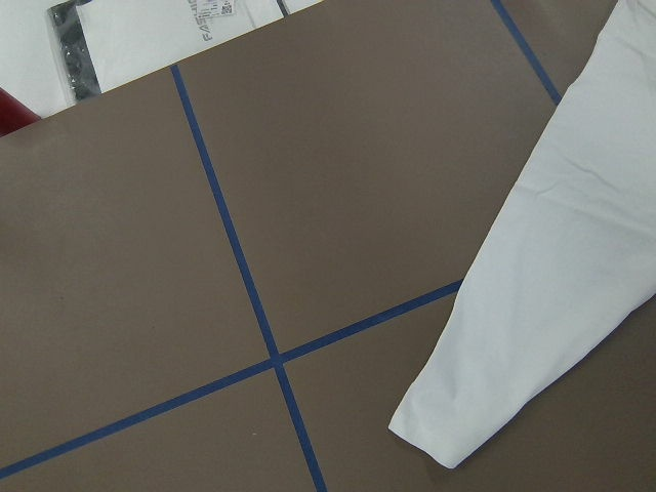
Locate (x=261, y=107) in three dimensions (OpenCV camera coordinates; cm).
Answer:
(-8.2, -17.3, 58.3)

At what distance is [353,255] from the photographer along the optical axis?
1.718 feet

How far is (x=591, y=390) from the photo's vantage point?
18.19 inches

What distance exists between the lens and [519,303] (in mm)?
487

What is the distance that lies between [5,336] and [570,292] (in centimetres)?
62.2

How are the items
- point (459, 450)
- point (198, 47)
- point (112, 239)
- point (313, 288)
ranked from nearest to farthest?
point (459, 450)
point (313, 288)
point (112, 239)
point (198, 47)

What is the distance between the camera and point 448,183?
20.94 inches

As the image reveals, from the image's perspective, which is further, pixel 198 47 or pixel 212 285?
pixel 198 47

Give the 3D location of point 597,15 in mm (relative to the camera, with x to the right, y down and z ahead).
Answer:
(319, -277, 563)

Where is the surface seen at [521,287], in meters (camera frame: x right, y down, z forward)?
(0.198, 0.040, 0.491)

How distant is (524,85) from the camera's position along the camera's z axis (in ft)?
1.809

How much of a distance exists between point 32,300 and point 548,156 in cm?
61.0

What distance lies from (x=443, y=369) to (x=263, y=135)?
335 mm

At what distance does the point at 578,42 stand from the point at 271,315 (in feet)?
1.562

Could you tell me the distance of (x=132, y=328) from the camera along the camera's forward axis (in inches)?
20.91

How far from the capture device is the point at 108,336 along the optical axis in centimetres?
53.2

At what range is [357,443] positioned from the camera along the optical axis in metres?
0.475

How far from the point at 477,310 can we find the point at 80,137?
1.710 feet

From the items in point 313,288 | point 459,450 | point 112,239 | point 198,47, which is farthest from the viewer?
point 198,47

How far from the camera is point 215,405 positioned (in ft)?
1.638

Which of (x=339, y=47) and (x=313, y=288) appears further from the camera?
(x=339, y=47)

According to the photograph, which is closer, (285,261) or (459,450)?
(459,450)

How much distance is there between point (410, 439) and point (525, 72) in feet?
1.407
